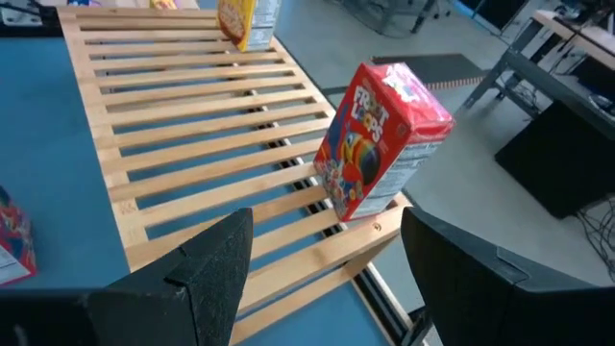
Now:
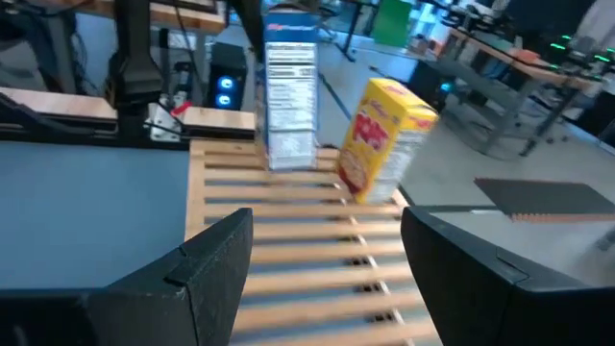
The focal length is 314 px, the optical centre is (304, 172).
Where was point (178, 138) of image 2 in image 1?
[40, 21]
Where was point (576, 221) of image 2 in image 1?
[452, 86]
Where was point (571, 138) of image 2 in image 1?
[453, 13]
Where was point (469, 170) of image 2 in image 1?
[368, 50]
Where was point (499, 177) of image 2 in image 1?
[393, 54]
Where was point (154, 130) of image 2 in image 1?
[4, 11]
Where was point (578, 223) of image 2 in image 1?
[453, 88]
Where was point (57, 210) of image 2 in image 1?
out of view
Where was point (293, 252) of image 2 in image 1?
[186, 91]
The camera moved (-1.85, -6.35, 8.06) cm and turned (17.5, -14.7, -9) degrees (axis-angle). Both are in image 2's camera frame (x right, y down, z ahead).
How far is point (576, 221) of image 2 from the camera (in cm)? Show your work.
In image 1: (452, 86)
Lens distortion: small
Corrected for the turn = (452, 86) rotated by (-17.5, 14.7, 9) degrees = (567, 212)
Shift in x = 567 - 576 = -9 px, too small to triangulate
Depth ≈ 236.7 cm
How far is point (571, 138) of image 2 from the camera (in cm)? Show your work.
In image 1: (453, 13)
Lens distortion: small
Corrected for the turn = (453, 13) rotated by (-17.5, 14.7, 9) degrees = (565, 136)
Shift in x = 565 - 571 = -6 px, too small to triangulate
Depth ≈ 393.2 cm
